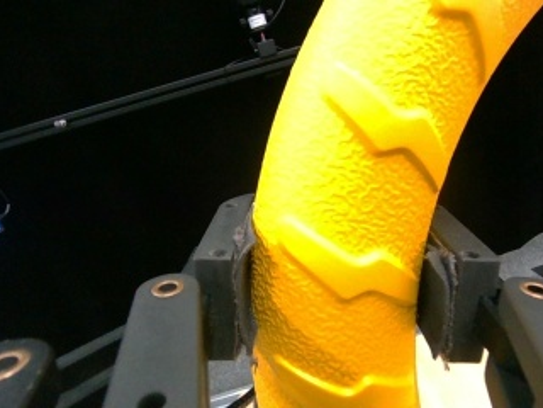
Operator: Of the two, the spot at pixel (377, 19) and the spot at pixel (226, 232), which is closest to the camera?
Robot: the spot at pixel (377, 19)
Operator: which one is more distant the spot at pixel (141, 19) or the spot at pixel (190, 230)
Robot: the spot at pixel (190, 230)
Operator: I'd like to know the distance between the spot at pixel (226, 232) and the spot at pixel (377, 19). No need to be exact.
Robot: ~5 cm
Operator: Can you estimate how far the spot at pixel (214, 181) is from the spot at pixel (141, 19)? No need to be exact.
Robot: ~44 cm
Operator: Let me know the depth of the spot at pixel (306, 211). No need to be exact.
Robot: ~7 cm
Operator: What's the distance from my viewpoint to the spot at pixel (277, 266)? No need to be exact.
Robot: ~7 cm
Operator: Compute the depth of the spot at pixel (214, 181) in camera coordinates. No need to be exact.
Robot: ~108 cm
